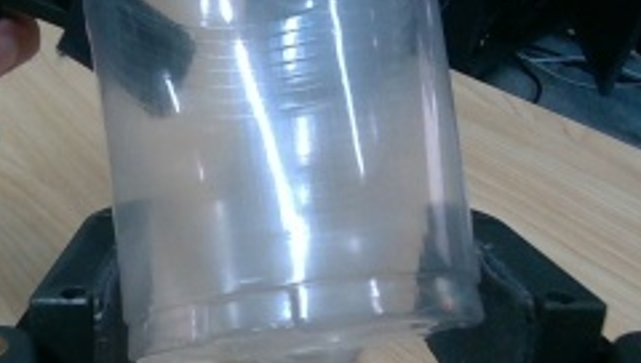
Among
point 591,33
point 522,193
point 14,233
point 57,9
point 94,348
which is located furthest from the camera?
point 591,33

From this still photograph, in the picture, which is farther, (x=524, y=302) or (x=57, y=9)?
(x=57, y=9)

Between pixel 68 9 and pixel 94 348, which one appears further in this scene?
pixel 68 9

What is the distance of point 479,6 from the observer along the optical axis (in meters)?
1.591

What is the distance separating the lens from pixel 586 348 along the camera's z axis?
0.247 ft

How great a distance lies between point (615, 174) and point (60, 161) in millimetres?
369

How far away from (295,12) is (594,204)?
365 millimetres

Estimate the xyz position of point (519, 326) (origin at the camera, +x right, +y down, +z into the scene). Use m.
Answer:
(0.024, 0.018, 0.076)

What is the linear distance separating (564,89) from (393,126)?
194.9 cm

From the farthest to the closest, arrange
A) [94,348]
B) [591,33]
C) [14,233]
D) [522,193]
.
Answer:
[591,33] → [522,193] → [14,233] → [94,348]

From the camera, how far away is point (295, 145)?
2.70 inches

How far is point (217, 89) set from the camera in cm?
6.9

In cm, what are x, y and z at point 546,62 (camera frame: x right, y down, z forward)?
(70.2, -37.2, 199.9)

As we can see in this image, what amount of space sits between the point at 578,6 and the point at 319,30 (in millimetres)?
2065

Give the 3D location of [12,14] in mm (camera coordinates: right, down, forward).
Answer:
(-93, -51, 166)

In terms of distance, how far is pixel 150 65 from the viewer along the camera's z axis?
2.76 inches

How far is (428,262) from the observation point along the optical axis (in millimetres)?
73

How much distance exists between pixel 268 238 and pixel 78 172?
33.0 cm

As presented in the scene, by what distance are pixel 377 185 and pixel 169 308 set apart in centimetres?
2.9

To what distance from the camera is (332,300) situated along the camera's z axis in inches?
2.60

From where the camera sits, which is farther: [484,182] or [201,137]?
[484,182]

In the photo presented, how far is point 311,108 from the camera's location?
0.069 metres

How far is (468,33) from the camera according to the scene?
5.362 feet
